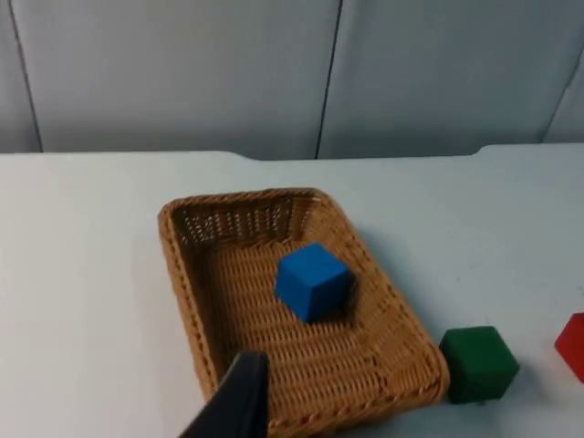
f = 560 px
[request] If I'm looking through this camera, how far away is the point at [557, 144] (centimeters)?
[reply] 95.0 cm.
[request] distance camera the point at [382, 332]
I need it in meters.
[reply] 0.524 m.
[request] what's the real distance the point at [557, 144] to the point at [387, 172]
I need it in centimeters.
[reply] 33.7 cm.
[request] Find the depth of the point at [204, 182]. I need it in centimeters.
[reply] 74.6 cm.
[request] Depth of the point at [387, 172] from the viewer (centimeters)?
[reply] 81.9 cm.
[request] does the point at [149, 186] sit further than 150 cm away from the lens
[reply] Nope.
